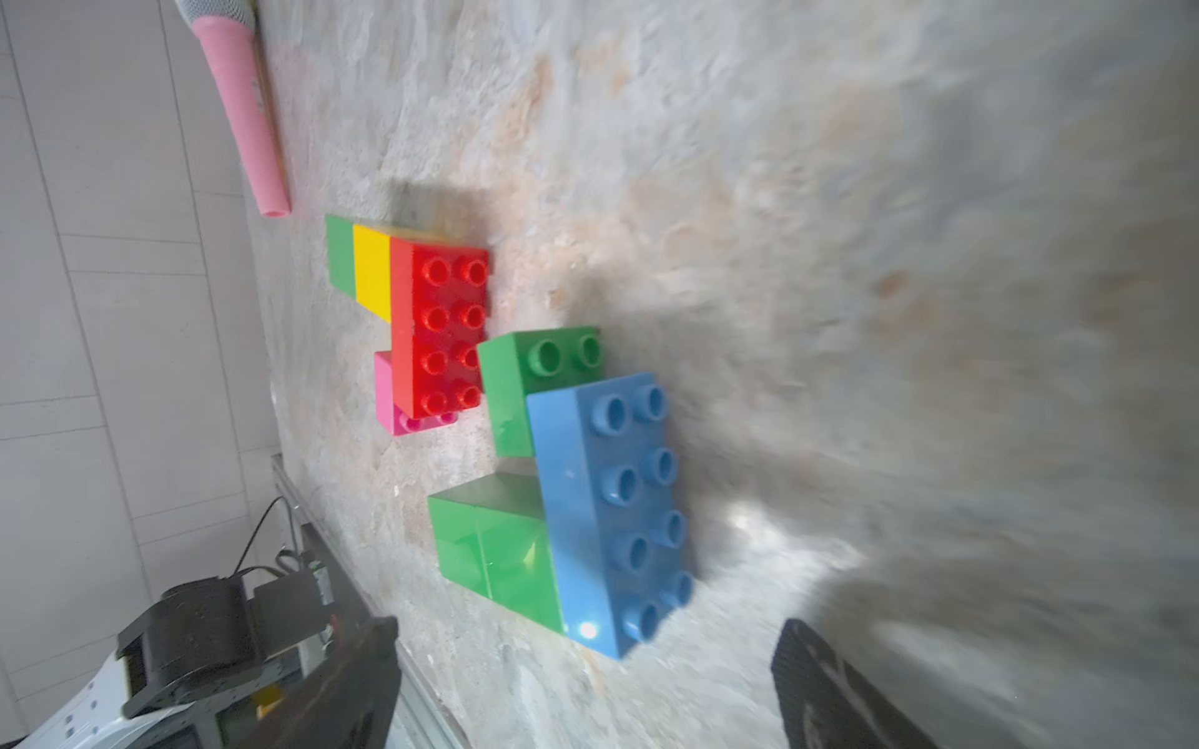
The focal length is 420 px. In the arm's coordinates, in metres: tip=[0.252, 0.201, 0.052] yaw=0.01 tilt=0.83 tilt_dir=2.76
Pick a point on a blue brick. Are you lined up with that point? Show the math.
Blue brick: pixel (602, 505)
Going straight down, the gripper lands at: (604, 621)
Offset right in the picture ≈ -0.003 m
Offset up in the picture ≈ 0.026 m
Picture right, in the arm's axes = (cos(yaw), sin(yaw)) = (cos(0.01), sin(0.01)) = (1.000, 0.010)
Picture up, in the arm's axes = (-sin(yaw), cos(yaw)) = (-0.010, 1.000)
Move = offset right × picture right + offset up × picture up = -0.003 × (1.000, 0.010) + 0.026 × (-0.010, 1.000) = (-0.003, 0.026) m
Goal = tip + move = (0.252, 0.201) + (-0.003, 0.026) = (0.249, 0.227) m
Length of the move = √((-0.003)² + 0.026²) = 0.026 m
Lined up (within 0.02 m)? 0.026 ≥ 0.02, so no
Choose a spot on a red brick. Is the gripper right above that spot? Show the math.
Red brick: pixel (446, 324)
Going straight down, the gripper lands at: (604, 621)
Offset right in the picture ≈ -0.095 m
Offset up in the picture ≈ 0.063 m
Picture right, in the arm's axes = (cos(yaw), sin(yaw)) = (cos(0.01), sin(0.01)) = (1.000, 0.010)
Picture up, in the arm's axes = (-sin(yaw), cos(yaw)) = (-0.010, 1.000)
Move = offset right × picture right + offset up × picture up = -0.095 × (1.000, 0.010) + 0.063 × (-0.010, 1.000) = (-0.096, 0.062) m
Goal = tip + move = (0.252, 0.201) + (-0.096, 0.062) = (0.156, 0.263) m
Length of the move = √((-0.096)² + 0.062²) = 0.114 m
Lined up (within 0.02 m)? 0.114 ≥ 0.02, so no
